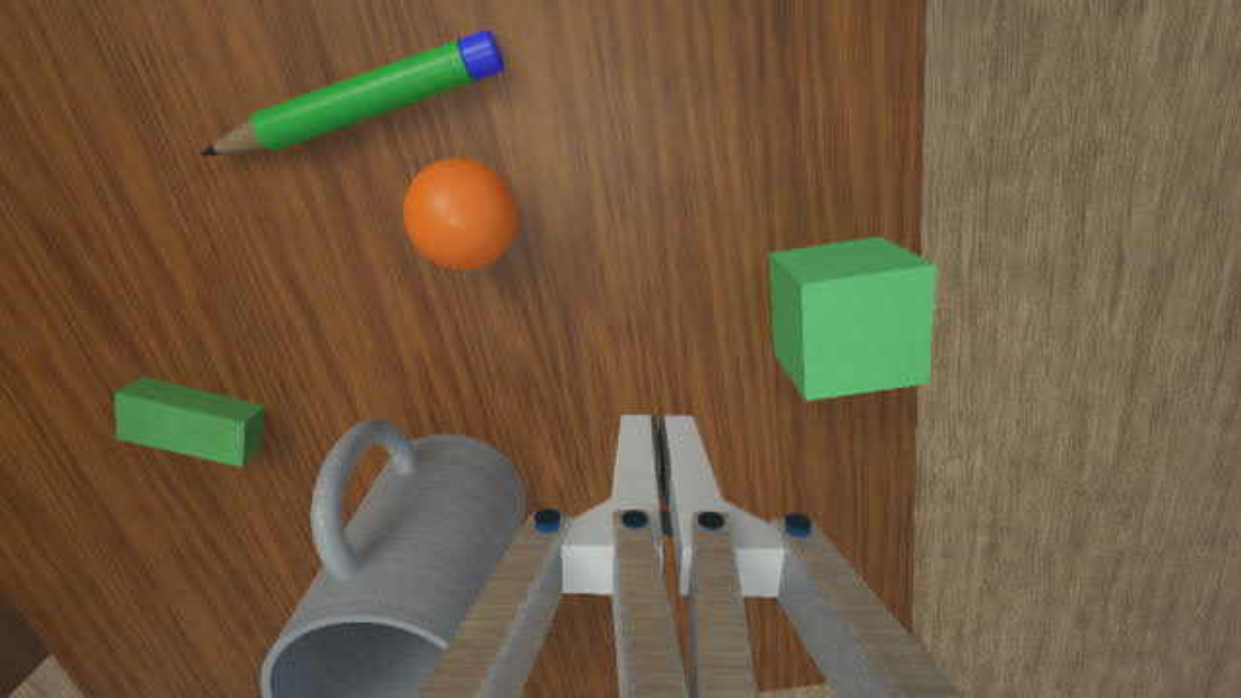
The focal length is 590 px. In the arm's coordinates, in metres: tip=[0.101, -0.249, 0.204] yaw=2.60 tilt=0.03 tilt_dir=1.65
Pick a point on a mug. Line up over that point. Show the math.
Mug: at (398, 565)
Spot straight below the gripper: (636, 284)
Gap right in the image ~ -0.086 m
Gap up in the image ~ -0.080 m
Image right, in the arm's axes = (cos(yaw), sin(yaw)) = (cos(2.60), sin(2.60)) = (-0.857, 0.516)
Image up, in the arm's axes = (-sin(yaw), cos(yaw)) = (-0.516, -0.857)
Move = gap right * image right + gap up * image up = -0.086 * (-0.857, 0.516) + (-0.080) * (-0.516, -0.857) = (0.115, 0.024) m
New position = tip + move = (0.101, -0.249) + (0.115, 0.024) = (0.216, -0.225) m
Length of the move = sqrt(0.115**2 + 0.024**2) = 0.117 m
Already lined up (within 0.02 m)? 0.117 >= 0.02, so no
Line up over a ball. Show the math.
Ball: at (460, 214)
Spot straight below the gripper: (636, 284)
Gap right in the image ~ -0.066 m
Gap up in the image ~ 0.037 m
Image right, in the arm's axes = (cos(yaw), sin(yaw)) = (cos(2.60), sin(2.60)) = (-0.857, 0.516)
Image up, in the arm's axes = (-sin(yaw), cos(yaw)) = (-0.516, -0.857)
Move = gap right * image right + gap up * image up = -0.066 * (-0.857, 0.516) + 0.037 * (-0.516, -0.857) = (0.037, -0.066) m
New position = tip + move = (0.101, -0.249) + (0.037, -0.066) = (0.138, -0.315) m
Length of the move = sqrt(0.037**2 + (-0.066)**2) = 0.076 m
Already lined up (within 0.02 m)? 0.076 >= 0.02, so no
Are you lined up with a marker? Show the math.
Marker: at (367, 95)
Spot straight below the gripper: (636, 284)
Gap right in the image ~ -0.104 m
Gap up in the image ~ 0.075 m
Image right, in the arm's axes = (cos(yaw), sin(yaw)) = (cos(2.60), sin(2.60)) = (-0.857, 0.516)
Image up, in the arm's axes = (-sin(yaw), cos(yaw)) = (-0.516, -0.857)
Move = gap right * image right + gap up * image up = -0.104 * (-0.857, 0.516) + 0.075 * (-0.516, -0.857) = (0.050, -0.118) m
New position = tip + move = (0.101, -0.249) + (0.050, -0.118) = (0.151, -0.367) m
Length of the move = sqrt(0.050**2 + (-0.118)**2) = 0.128 m
Lined up (within 0.02 m)? 0.128 >= 0.02, so no
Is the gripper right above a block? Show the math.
Block: at (852, 317)
Spot straight below the gripper: (636, 284)
Gap right in the image ~ 0.080 m
Gap up in the image ~ 0.004 m
Image right, in the arm's axes = (cos(yaw), sin(yaw)) = (cos(2.60), sin(2.60)) = (-0.857, 0.516)
Image up, in the arm's axes = (-sin(yaw), cos(yaw)) = (-0.516, -0.857)
Move = gap right * image right + gap up * image up = 0.080 * (-0.857, 0.516) + 0.004 * (-0.516, -0.857) = (-0.071, 0.038) m
New position = tip + move = (0.101, -0.249) + (-0.071, 0.038) = (0.030, -0.211) m
Length of the move = sqrt((-0.071)**2 + 0.038**2) = 0.081 m
Lined up (within 0.02 m)? 0.081 >= 0.02, so no
